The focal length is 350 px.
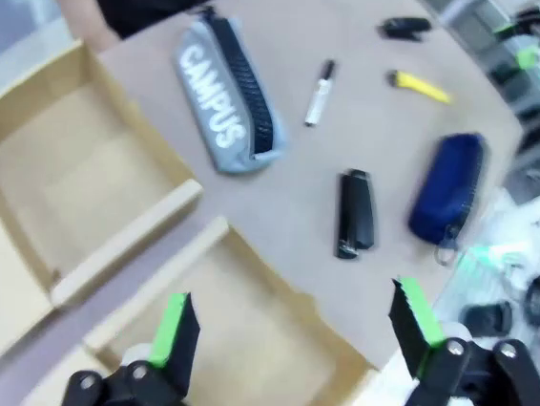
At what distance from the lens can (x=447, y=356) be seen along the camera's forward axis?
0.271 feet

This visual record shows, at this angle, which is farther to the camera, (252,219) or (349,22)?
(349,22)

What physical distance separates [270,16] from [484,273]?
0.725m

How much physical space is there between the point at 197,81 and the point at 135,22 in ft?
0.791

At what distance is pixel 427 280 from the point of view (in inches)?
18.96

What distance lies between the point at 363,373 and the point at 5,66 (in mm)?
1700

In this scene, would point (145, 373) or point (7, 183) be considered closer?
point (145, 373)

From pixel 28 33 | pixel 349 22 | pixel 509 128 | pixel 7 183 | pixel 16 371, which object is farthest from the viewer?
pixel 28 33

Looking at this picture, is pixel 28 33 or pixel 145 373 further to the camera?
pixel 28 33

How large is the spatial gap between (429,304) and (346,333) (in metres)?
0.150

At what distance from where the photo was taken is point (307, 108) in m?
0.499

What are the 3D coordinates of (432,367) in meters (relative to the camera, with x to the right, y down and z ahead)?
(0.045, 0.045, 0.081)

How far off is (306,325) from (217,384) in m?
0.127

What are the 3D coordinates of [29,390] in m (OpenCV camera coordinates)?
(-0.278, 0.213, 0.286)

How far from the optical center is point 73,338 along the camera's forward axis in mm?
323

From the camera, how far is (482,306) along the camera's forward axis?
2.110ft

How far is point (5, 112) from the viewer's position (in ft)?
1.035

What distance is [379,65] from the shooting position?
577mm

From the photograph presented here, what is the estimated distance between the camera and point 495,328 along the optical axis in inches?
22.89

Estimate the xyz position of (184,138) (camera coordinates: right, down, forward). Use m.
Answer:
(-0.109, -0.082, 0.430)

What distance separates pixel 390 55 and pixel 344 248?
399mm

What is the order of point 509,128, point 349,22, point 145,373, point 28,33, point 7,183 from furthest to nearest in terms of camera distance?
1. point 28,33
2. point 509,128
3. point 349,22
4. point 7,183
5. point 145,373

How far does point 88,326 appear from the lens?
333mm
